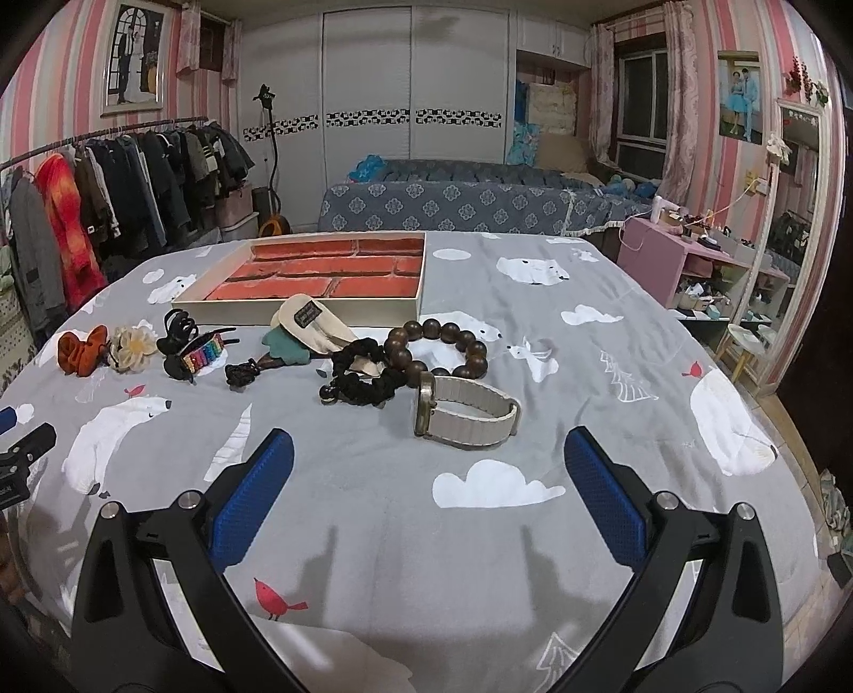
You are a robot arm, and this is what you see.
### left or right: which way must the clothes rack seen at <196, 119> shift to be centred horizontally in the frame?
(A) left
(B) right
B

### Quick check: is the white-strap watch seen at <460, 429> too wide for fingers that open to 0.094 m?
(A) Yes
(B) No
B

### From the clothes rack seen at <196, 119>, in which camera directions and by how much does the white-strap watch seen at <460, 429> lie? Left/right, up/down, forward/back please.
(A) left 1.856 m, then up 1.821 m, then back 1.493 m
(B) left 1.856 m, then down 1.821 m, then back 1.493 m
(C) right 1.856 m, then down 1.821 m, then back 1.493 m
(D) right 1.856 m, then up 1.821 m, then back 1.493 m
C

